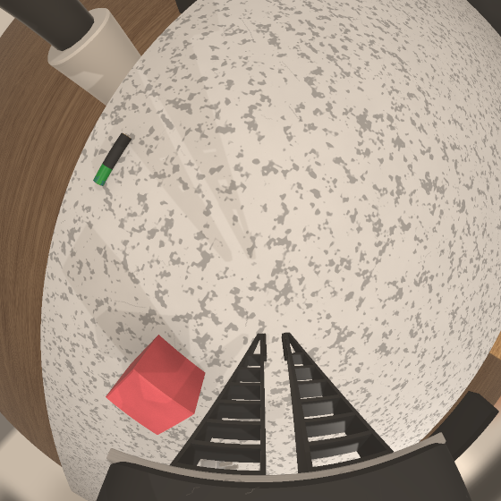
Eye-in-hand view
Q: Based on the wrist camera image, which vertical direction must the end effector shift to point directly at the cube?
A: down
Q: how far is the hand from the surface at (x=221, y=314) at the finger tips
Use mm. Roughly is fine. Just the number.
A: 46
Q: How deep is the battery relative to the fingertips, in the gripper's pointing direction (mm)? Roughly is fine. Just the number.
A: 36
